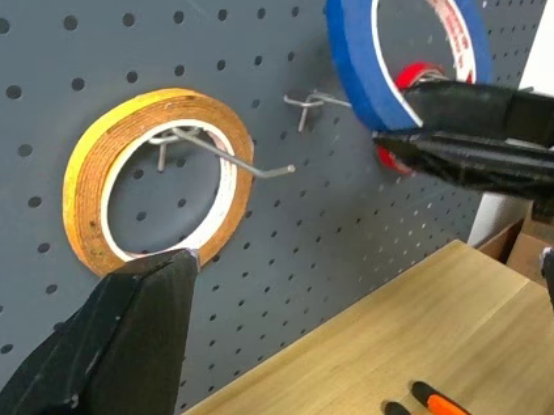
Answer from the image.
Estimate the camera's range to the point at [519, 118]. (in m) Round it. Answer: 0.22 m.
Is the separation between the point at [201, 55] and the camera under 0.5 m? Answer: Yes.
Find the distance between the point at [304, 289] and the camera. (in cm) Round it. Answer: 41 cm.
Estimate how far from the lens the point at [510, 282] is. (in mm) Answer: 528 mm.
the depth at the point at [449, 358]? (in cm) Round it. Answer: 43 cm.
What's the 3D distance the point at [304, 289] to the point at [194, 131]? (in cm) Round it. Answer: 20 cm.
